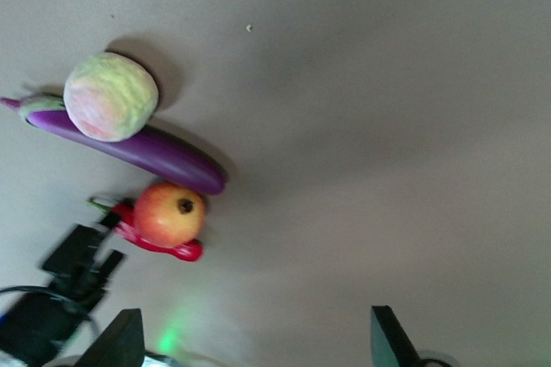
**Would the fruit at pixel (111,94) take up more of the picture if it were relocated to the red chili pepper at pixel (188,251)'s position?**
No

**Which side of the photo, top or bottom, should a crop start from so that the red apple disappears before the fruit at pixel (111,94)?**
Bottom

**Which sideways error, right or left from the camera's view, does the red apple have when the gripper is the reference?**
Left

